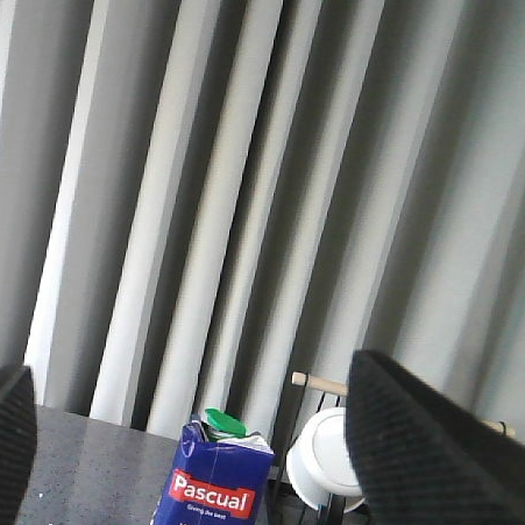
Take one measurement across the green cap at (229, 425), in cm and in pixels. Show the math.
Real size ~ 3.3 cm
Edge pixels: (206, 413), (245, 433)
Size in pixels = sqrt((245 - 206)**2 + (433 - 413)**2) = 44 px
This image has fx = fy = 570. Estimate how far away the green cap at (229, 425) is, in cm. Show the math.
Distance from the camera = focal length * real size / size in pixels = 570 * 3.3 / 44 = 42.8 cm
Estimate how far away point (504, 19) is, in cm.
67.6
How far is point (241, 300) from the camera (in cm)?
76.6
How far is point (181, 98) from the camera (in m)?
0.710
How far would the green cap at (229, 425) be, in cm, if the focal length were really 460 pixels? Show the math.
Distance from the camera = focal length * real size / size in pixels = 460 * 3.3 / 44 = 34.5 cm
